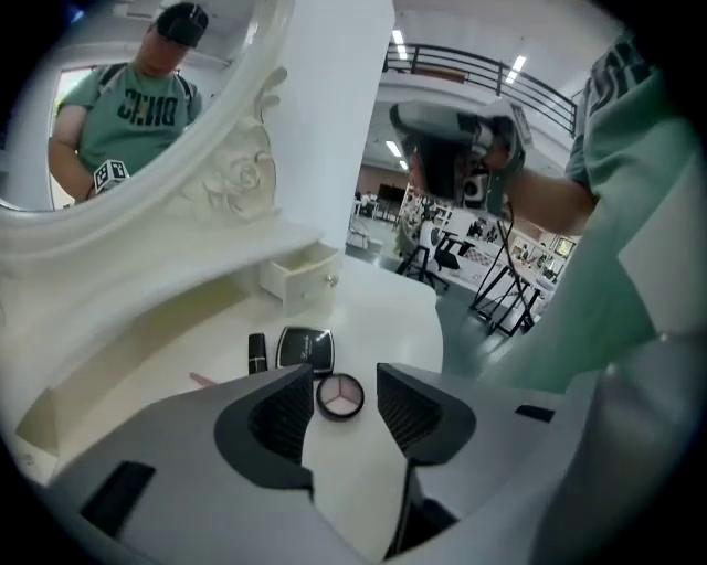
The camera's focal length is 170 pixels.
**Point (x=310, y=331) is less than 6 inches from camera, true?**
no

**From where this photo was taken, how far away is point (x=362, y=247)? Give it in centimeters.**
~293.0 centimeters

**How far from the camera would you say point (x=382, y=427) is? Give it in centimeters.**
~13.4 centimeters

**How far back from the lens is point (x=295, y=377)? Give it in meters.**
~0.082 meters

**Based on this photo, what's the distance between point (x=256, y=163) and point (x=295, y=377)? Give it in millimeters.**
~353 millimeters

